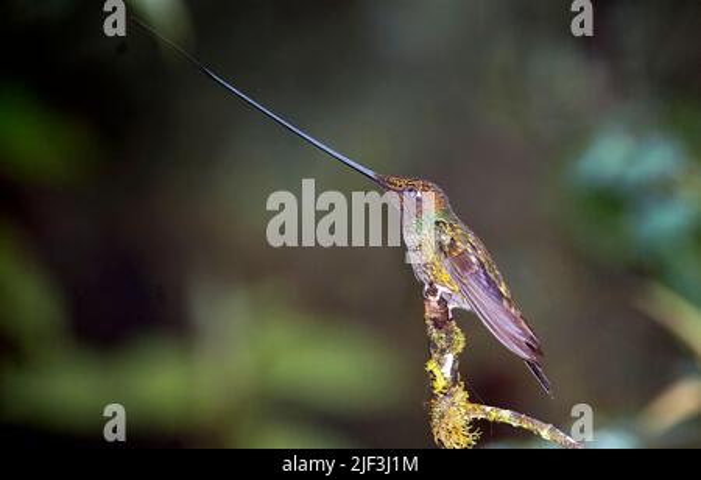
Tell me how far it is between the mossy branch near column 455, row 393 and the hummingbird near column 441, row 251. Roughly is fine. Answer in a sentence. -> The distance from the mossy branch near column 455, row 393 to the hummingbird near column 441, row 251 is 52 millimeters.
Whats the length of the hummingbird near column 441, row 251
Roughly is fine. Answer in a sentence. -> At its longest, the hummingbird near column 441, row 251 measures roughly 188 millimeters.
